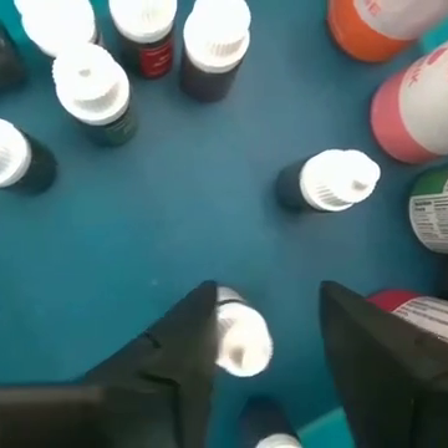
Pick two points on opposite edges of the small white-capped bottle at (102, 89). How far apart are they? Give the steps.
True size ≈ 1.8 cm
Endpoints: (73, 114), (123, 72)
Size in the image = sqrt((123 - 73)^2 + (114 - 72)^2) = 65 px
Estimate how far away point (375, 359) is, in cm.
7.4
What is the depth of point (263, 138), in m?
0.15
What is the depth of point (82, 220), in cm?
14.0
